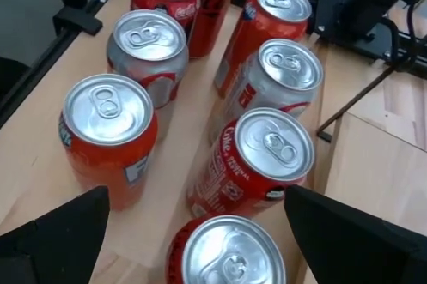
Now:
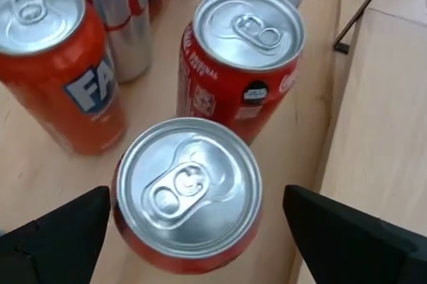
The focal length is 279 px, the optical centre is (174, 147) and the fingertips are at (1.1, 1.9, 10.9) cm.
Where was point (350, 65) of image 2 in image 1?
[332, 155]
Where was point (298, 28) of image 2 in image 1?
[308, 150]
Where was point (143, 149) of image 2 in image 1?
[200, 237]
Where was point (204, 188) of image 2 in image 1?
[245, 276]
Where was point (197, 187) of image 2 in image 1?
[239, 274]
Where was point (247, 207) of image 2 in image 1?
out of view
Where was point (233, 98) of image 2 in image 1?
[258, 194]
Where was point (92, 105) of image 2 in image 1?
[135, 177]
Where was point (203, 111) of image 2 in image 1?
[228, 196]
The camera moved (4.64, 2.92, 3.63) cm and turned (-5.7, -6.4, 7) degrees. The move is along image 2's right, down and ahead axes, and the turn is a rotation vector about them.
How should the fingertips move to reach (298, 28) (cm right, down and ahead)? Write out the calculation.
Match in image 1: (308, 150)
Lens distortion: small
With the camera's turn undone = (308, 150) rotated by (5.7, 6.4, -7) degrees = (347, 102)
Shift in y = 102 − 28 = 74 px
Pixels from centre = 102 − 147 = -45 px
Depth = (focal length × move down − pixels from centre × move ahead) / shift = (279 × 2.92 − (-45) × 3.63) / 74 = (814.68 − (-163.35)) / 74 = 978.03 / 74 = 13.2 cm
Right of the camera ≈ 6.0 cm
Down from the camera ≈ -5.7 cm
From the fingertips = (right, down, depth) − fingertips = (6.0, -5.7, 13.2) − (1.1, 1.9, 10.9) = (4.9, -7.6, 2.3) cm
Would the fingertips close on that exact spot? no
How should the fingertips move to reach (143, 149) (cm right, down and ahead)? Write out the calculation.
Match in image 1: (200, 237)
Lens distortion: small
With the camera's turn undone = (200, 237) rotated by (5.7, 6.4, -7) degrees = (240, 203)
Shift in x = 240 − 143 = 97 px
Pixels from centre = 240 − 174 = 66 px
Depth = (focal length × move right − pixels from centre × move ahead) / shift = (279 × 4.64 − 66 × 3.63) / 97 = (1294.56 − 239.58) / 97 = 1054.98 / 97 = 10.9 cm
Right of the camera = (x − centre x) × depth / focal length = (143 − 174) × 10.9 / 279 = -1.2 cm
Down from the camera = (y − centre y) × depth / focal length = (149 − 147) × 10.9 / 279 = 0.1 cm
From the fingertips = (right, down, depth) − fingertips = (-1.2, 0.1, 10.9) − (1.1, 1.9, 10.9) = (-2.3, -1.8, 0.0) cm
Would the fingertips close on that exact spot? maybe
